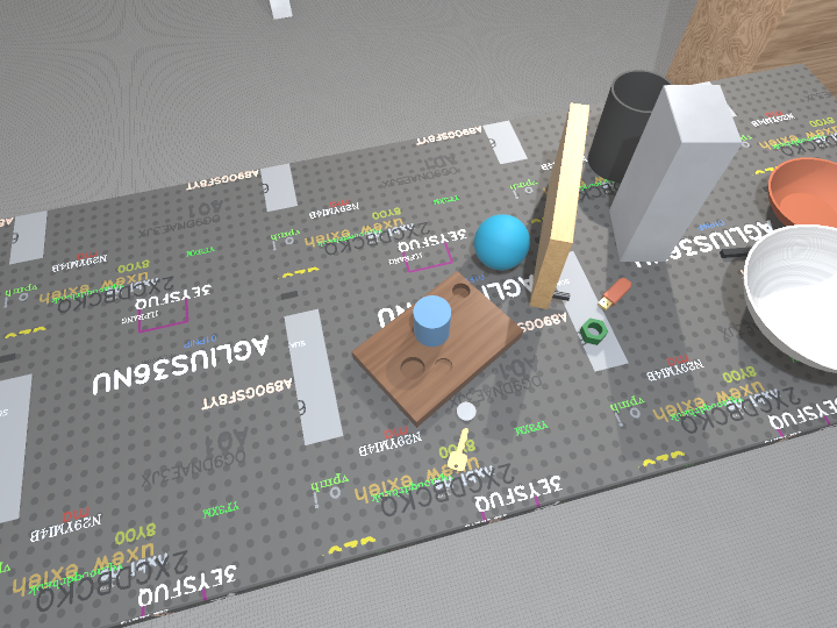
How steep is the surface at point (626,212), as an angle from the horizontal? About 90 deg.
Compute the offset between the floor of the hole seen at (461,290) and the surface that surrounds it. About 0.010 m.
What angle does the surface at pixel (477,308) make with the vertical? About 90 deg.
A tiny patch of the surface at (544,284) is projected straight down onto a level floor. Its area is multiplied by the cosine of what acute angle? About 90 deg.
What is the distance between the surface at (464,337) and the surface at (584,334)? About 0.138 m.
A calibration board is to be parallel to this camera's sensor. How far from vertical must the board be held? About 60 deg.
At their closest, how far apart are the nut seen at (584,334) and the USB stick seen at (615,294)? About 0.021 m.
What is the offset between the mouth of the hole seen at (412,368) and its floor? About 0.010 m.
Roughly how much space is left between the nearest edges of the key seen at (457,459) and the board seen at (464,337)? About 0.034 m.
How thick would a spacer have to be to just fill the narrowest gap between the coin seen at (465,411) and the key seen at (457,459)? About 0.008 m.
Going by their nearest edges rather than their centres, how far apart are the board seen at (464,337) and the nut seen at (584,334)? About 0.068 m.
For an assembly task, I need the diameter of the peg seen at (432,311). About 0.040 m.
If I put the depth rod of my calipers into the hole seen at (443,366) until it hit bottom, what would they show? About 0.003 m.
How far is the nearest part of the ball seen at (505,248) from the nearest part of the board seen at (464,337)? About 0.029 m.
